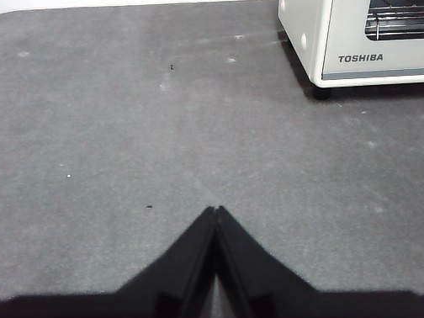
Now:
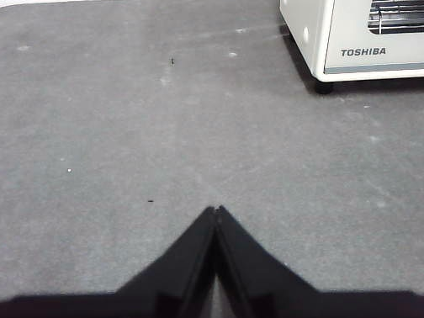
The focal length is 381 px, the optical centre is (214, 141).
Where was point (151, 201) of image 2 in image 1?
[149, 206]
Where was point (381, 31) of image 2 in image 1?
[378, 37]
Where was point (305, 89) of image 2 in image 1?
[304, 95]
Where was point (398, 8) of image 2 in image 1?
[395, 15]
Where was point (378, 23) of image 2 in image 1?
[375, 30]
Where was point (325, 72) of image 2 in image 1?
[323, 78]
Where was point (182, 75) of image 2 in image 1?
[181, 81]
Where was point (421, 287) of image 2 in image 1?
[420, 290]
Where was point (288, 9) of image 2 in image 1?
[287, 16]
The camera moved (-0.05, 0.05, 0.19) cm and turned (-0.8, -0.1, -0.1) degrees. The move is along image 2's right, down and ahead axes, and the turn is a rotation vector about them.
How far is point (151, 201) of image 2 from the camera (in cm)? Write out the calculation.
Same point in image 1: (149, 206)
Lens distortion: small
With the camera's turn undone = (149, 206) rotated by (0.8, 0.1, 0.1) degrees = (150, 200)
Parallax in x = 150 - 151 = -1 px, too small to triangulate
Estimated depth ≈ 27.9 cm
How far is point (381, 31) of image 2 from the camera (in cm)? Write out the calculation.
Same point in image 1: (378, 37)
Lens distortion: small
With the camera's turn undone = (378, 37) rotated by (0.8, 0.1, 0.1) degrees = (380, 31)
Parallax in x = 380 - 381 = -1 px, too small to triangulate
Estimated depth ≈ 34.2 cm
